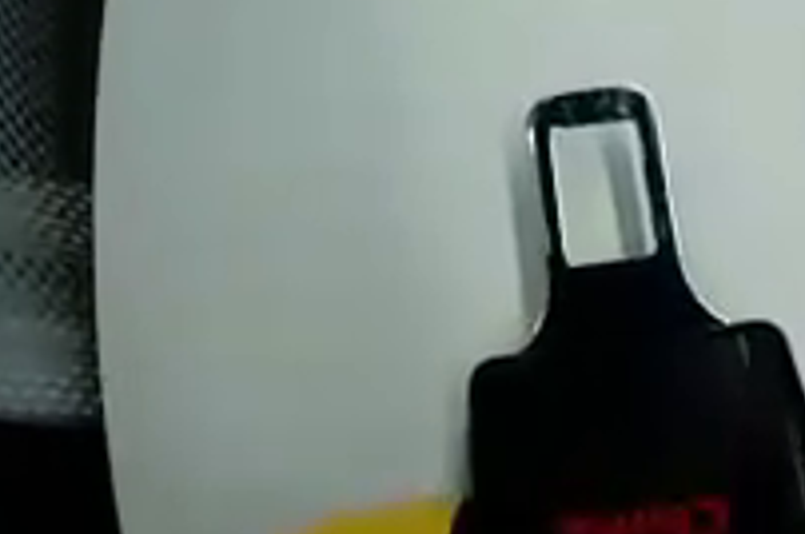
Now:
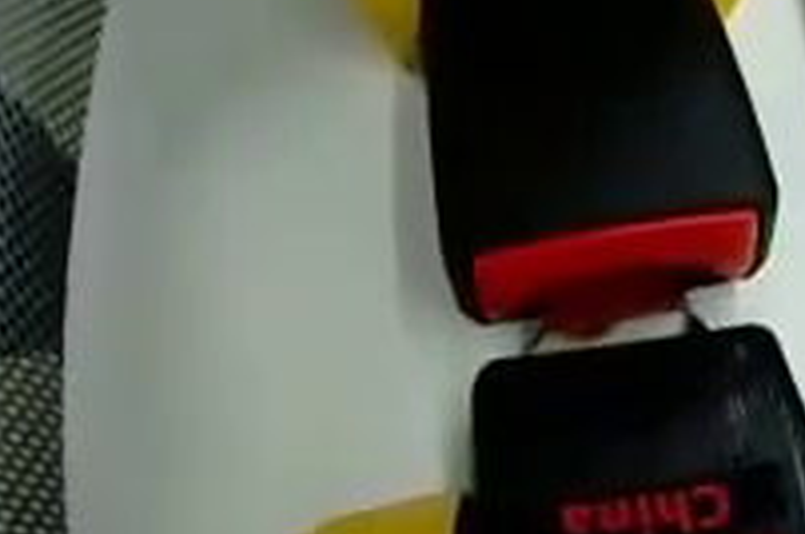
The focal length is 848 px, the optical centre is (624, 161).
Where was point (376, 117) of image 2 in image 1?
out of view
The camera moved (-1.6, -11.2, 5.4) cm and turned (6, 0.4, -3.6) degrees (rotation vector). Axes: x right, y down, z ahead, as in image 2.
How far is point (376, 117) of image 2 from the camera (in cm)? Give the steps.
In image 1: out of view, so can't triangulate
Estimated depth ~ 16.3 cm
